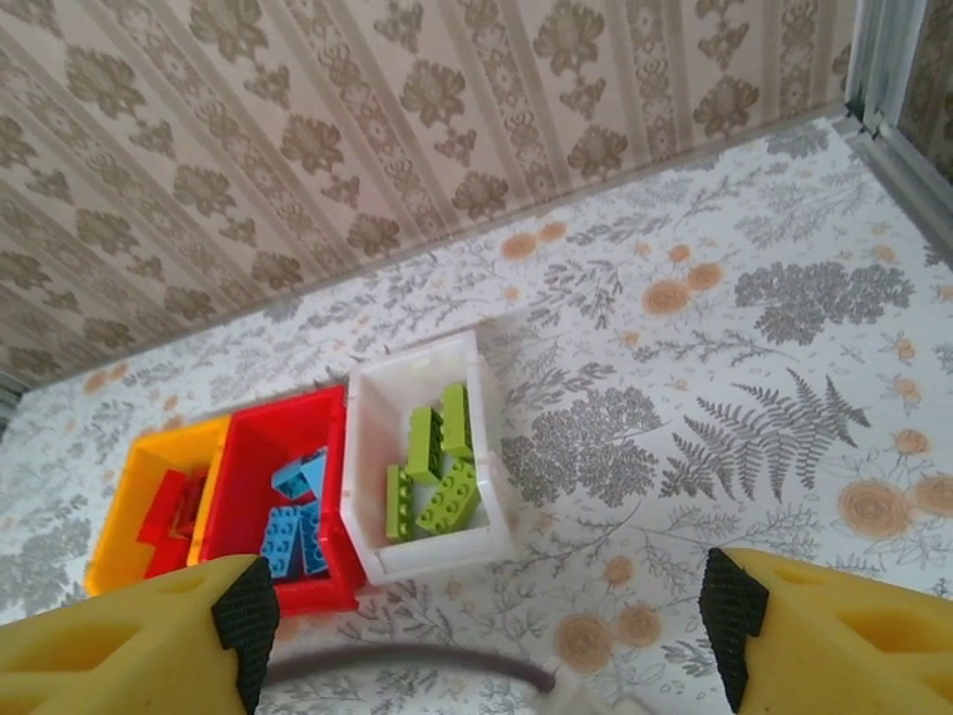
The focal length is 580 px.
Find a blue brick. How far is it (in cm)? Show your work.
Position in the image: (279, 544)
Opposite edges: (262, 542), (300, 542)
Span in pixels = 300 - 262 = 38 px
Real span: about 3.5 cm
Depth = focal length * real span / span in pixels = 580 * 3.5 / 38 = 53.4 cm
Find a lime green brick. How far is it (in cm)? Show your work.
Position in the image: (454, 499)
Opposite edges: (438, 490), (472, 512)
Span in pixels = sqrt((472 - 438)^2 + (512 - 490)^2) = 40 px
Real span: about 3.3 cm
Depth = focal length * real span / span in pixels = 580 * 3.3 / 40 = 47.9 cm
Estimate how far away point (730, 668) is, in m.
0.085
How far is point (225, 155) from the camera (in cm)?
61.5
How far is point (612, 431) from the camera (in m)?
0.484
